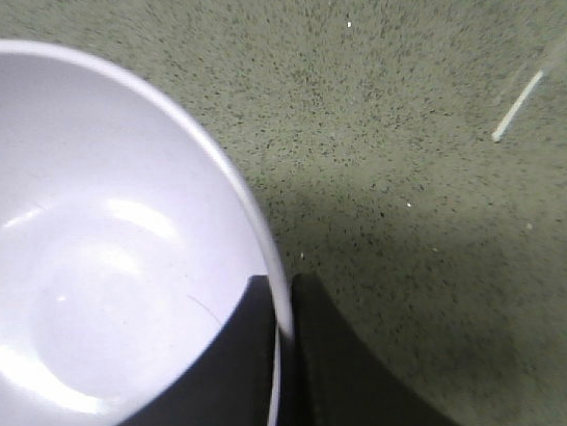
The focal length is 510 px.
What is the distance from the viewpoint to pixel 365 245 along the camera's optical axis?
12.92 inches

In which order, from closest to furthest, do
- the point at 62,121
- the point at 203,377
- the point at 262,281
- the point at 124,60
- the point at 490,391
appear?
the point at 203,377 → the point at 262,281 → the point at 62,121 → the point at 490,391 → the point at 124,60

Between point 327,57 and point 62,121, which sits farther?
point 327,57

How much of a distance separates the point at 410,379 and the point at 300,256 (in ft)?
0.314

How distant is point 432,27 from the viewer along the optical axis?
37.8 centimetres

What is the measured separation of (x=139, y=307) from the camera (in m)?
0.167

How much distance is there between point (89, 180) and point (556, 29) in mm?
363

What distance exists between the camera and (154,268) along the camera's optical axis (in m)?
0.166

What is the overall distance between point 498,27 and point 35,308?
1.184 feet

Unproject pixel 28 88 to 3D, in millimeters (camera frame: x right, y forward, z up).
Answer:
(-69, 139, 34)

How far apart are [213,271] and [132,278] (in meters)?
0.029

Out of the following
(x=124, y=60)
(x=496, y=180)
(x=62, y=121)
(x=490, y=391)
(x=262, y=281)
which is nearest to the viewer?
(x=262, y=281)

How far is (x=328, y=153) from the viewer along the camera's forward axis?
13.63 inches

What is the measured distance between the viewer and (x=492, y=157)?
0.347m

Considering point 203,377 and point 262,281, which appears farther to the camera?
point 262,281

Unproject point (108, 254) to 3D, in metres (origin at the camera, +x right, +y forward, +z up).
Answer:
(-0.057, 0.168, -0.013)

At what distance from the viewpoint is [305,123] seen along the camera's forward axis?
0.353 metres

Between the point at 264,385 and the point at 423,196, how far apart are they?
281 millimetres

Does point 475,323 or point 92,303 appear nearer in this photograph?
point 92,303

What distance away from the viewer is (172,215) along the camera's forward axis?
0.162 m

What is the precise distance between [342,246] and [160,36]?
20.3cm

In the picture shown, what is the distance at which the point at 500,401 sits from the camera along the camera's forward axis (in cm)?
30.2

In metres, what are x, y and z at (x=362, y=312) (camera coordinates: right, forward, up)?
(0.048, 0.316, -0.060)
